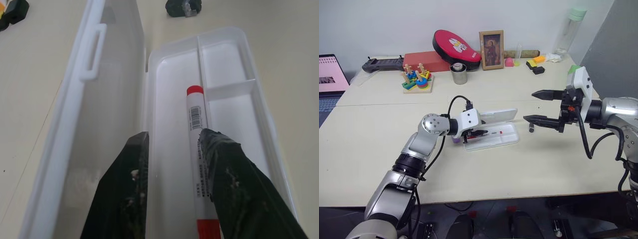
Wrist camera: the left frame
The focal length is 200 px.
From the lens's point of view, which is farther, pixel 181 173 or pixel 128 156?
pixel 181 173

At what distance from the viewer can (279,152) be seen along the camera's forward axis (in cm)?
13.0

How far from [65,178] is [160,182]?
0.308ft

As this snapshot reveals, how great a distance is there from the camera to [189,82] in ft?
0.59

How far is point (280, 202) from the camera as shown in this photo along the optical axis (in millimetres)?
63

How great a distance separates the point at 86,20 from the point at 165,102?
0.11 meters

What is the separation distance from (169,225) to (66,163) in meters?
0.10

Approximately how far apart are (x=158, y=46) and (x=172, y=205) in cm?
16.7

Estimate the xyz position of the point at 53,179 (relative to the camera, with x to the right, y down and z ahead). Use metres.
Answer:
(-0.033, 0.018, 0.061)

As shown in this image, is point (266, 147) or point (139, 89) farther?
point (139, 89)

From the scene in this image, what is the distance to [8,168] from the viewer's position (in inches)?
9.10

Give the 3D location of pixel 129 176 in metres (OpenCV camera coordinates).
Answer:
(-0.010, 0.019, 0.069)

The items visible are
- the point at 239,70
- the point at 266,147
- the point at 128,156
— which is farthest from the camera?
the point at 239,70

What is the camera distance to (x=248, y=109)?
0.15 m

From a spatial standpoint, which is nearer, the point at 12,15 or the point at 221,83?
the point at 221,83

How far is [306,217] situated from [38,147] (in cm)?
25.4

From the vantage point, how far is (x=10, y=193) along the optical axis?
8.30 inches

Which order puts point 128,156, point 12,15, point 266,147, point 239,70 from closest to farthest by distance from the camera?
1. point 128,156
2. point 266,147
3. point 239,70
4. point 12,15

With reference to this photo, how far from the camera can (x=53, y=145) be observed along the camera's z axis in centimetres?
6.4

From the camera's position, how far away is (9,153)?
24.3 centimetres

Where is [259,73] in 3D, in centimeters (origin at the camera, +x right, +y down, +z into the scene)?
(8.3, -3.8, 16.2)

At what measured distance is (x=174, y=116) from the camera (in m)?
0.17

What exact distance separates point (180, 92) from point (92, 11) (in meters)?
0.11
